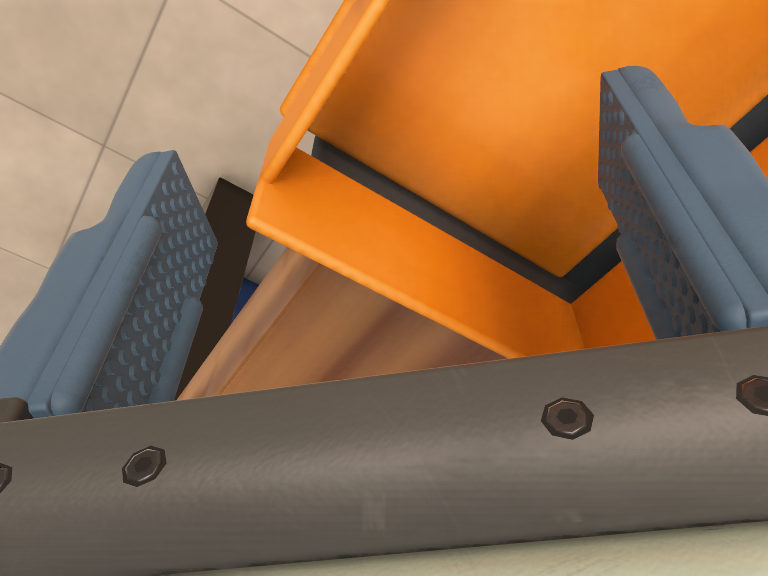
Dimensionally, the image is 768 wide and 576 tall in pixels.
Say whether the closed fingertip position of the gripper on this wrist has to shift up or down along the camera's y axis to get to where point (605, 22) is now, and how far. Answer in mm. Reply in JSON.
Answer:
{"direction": "up", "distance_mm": 34}

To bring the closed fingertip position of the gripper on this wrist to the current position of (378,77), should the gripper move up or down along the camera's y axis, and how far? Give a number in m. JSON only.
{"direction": "up", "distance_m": 0.024}

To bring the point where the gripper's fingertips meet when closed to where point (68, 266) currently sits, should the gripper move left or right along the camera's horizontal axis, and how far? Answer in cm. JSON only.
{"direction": "left", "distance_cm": 5.9}

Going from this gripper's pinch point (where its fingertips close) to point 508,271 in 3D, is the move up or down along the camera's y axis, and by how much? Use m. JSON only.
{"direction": "down", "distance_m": 0.024}

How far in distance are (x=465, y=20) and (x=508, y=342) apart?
0.08m

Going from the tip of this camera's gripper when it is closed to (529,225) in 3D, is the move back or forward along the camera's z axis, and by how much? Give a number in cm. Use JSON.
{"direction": "forward", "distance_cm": 4.0}

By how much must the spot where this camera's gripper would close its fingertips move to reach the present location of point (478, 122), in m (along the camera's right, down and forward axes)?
(0.023, -0.015, 0.018)

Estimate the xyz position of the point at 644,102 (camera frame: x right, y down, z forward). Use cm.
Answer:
(4.9, -3.5, 12.1)

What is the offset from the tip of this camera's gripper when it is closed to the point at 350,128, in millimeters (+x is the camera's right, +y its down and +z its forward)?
(-10, -14, 20)

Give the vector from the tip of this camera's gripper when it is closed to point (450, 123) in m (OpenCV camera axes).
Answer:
(0.016, -0.015, 0.018)

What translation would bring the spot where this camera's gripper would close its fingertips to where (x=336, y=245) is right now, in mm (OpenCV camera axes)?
(-12, 19, -11)

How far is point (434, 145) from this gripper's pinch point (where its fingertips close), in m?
0.03

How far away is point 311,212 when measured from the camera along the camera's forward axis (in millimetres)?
143

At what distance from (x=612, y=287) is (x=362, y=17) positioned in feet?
0.34

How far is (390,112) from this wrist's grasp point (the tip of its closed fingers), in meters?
0.02

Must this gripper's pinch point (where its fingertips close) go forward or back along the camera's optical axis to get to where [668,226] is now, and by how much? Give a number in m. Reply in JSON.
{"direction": "back", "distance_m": 0.054}

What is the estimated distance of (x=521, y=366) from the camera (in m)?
0.07

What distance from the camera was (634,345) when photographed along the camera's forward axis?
6.6 centimetres

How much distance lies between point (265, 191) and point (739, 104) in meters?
0.12

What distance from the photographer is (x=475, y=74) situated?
16.0cm
